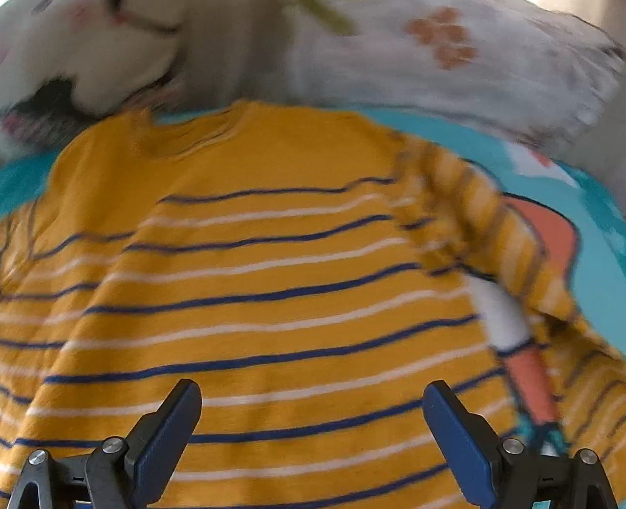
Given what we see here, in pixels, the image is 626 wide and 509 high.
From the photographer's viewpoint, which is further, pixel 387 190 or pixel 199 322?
pixel 387 190

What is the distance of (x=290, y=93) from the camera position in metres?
0.343

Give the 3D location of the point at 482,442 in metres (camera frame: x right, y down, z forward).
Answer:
(0.048, 0.050, 0.062)

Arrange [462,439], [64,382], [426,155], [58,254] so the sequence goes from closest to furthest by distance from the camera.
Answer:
[462,439], [64,382], [58,254], [426,155]

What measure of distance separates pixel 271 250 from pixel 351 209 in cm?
6.6

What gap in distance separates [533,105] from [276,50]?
1.090 ft

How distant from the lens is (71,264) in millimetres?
169

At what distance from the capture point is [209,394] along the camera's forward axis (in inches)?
5.27

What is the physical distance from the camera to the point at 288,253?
0.618 feet

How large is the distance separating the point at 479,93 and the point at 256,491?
427 mm

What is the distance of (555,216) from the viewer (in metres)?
0.271

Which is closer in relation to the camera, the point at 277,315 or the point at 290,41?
the point at 277,315

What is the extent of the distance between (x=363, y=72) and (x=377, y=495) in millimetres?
370

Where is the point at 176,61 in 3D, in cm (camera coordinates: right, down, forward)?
(-15.4, -23.0, 27.3)

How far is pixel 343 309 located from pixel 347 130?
0.184 meters

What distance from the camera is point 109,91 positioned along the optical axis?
23.8 cm

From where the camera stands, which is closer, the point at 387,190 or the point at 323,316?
the point at 323,316

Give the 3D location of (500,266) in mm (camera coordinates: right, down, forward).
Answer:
(136, 4, 190)

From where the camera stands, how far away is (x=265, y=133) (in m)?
0.261

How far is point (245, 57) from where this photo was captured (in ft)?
1.019

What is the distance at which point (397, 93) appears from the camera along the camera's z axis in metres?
0.311

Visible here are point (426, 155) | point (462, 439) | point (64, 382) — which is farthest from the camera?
point (426, 155)

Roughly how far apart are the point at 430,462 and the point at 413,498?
21mm
